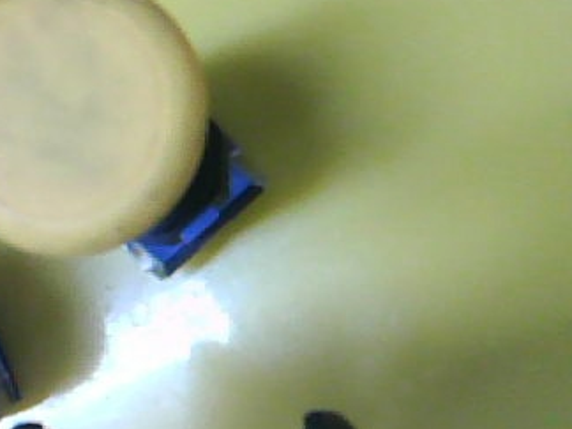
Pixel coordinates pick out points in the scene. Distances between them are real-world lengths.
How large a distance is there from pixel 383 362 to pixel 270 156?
0.050 metres

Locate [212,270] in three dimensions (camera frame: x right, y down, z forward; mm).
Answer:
(-16, 12, 190)

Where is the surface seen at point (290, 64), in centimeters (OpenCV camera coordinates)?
(0.1, -3.3, 19.2)

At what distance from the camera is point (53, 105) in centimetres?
11.7

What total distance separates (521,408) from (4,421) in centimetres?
11.1

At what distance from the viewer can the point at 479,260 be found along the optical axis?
0.187 meters

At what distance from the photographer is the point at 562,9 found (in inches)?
7.46

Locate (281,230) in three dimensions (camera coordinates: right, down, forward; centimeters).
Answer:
(-0.1, 0.3, 19.0)

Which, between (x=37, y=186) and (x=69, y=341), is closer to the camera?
(x=37, y=186)

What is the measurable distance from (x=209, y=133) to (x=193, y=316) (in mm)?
49

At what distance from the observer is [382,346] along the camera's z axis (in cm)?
18.6

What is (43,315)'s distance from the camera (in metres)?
0.192

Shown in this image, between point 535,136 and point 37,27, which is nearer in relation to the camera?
point 37,27

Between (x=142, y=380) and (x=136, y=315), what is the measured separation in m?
0.015

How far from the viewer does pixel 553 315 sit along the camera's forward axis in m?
0.185

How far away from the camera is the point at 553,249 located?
18.6cm

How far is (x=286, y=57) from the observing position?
0.192 metres

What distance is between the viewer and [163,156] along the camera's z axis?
0.116 m

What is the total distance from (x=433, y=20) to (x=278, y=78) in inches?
1.34

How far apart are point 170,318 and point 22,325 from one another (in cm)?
3.5
